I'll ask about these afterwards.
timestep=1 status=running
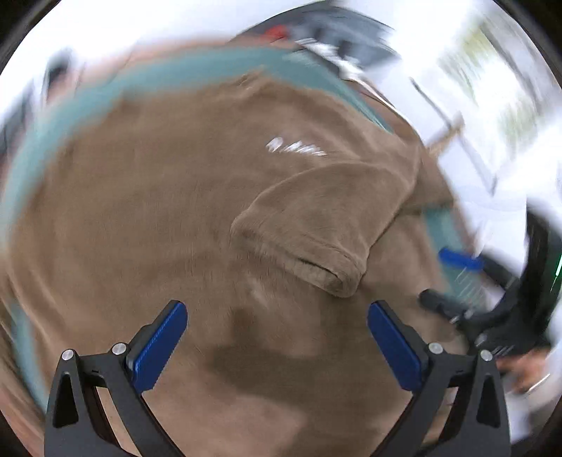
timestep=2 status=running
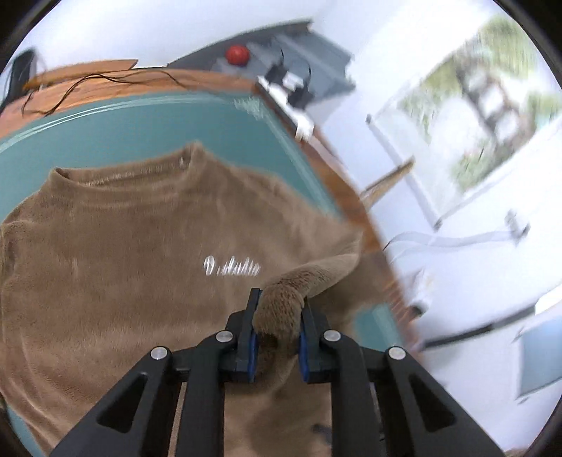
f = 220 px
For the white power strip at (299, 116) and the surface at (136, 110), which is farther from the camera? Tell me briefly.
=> The white power strip at (299, 116).
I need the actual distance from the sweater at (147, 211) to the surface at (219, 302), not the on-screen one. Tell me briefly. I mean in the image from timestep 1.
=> I'd say 115 millimetres.
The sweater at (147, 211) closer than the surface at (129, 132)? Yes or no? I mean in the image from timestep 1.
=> yes
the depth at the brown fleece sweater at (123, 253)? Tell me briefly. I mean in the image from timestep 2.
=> Around 189 millimetres.
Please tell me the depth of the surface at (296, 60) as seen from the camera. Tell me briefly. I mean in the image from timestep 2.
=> Around 1229 millimetres.
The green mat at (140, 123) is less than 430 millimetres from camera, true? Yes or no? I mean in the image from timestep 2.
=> yes
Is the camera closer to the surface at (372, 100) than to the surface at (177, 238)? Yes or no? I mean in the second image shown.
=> no
